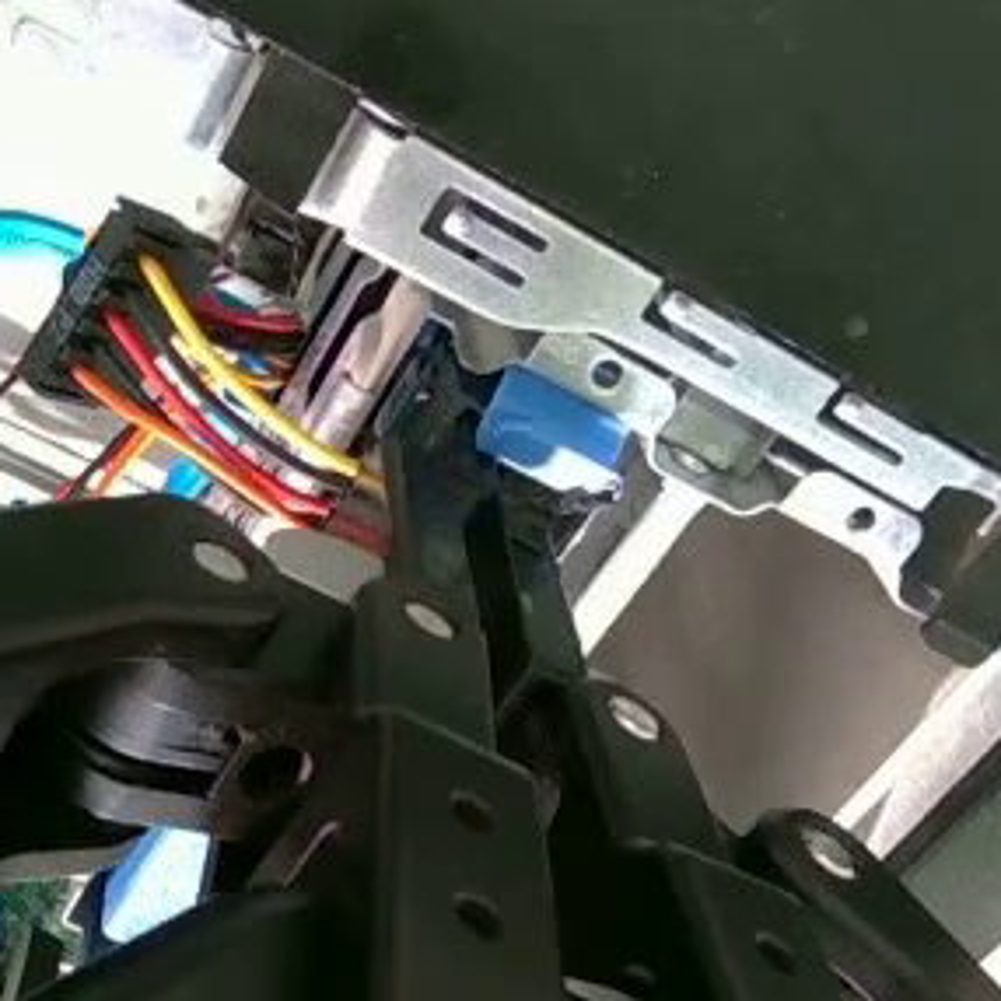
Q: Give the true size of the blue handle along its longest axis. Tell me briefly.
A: 0.7in or so.
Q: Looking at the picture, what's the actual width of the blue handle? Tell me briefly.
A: Around 0.4in across.
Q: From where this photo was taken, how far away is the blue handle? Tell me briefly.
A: Close to 6.0in.
